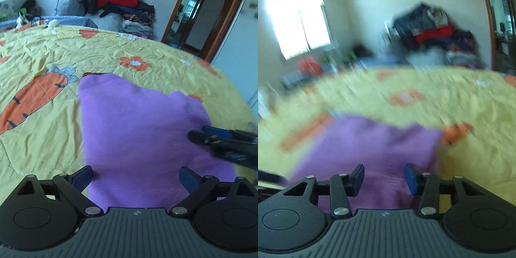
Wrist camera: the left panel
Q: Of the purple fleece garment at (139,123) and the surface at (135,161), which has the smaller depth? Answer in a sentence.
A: The surface at (135,161) sits closer.
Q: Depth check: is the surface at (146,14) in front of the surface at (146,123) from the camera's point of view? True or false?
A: False.
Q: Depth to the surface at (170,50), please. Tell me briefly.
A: Depth: 0.602 m.
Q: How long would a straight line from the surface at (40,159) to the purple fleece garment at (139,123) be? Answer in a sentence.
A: My estimate is 0.145 m.
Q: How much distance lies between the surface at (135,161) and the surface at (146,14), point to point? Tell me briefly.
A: Looks like 2.173 m.
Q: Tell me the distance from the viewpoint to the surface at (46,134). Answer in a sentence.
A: I'd estimate 0.197 m.
